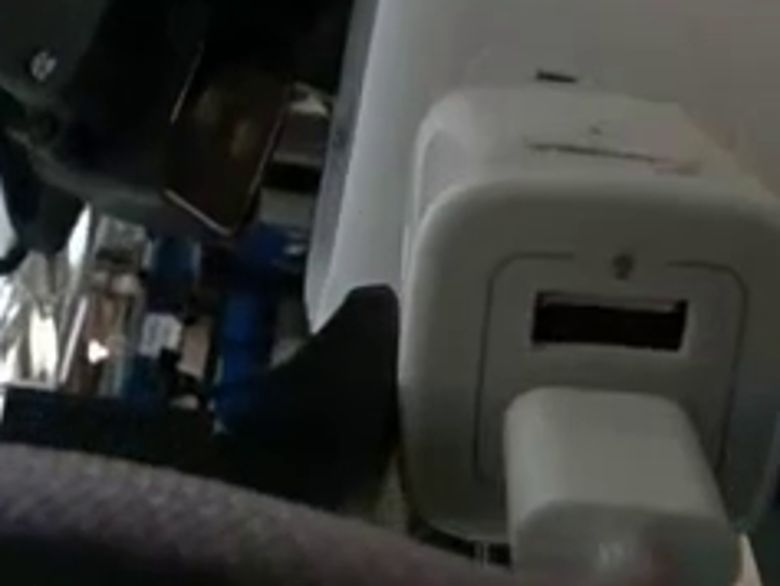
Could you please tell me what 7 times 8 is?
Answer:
7 times 8 is 56.
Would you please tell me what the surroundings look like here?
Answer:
It looks like a dim, cluttered spot with dark, blue and shiny things close together.
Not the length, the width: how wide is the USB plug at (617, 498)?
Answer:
About 0.014m
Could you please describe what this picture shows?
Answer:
The picture is a blurry close-up of a white USB charger with one empty port and a white plug in it, next to dark, blue and shiny items on the left.
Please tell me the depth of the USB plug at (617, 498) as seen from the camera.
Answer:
About 0.068m
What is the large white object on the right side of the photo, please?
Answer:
It is a white USB charger.
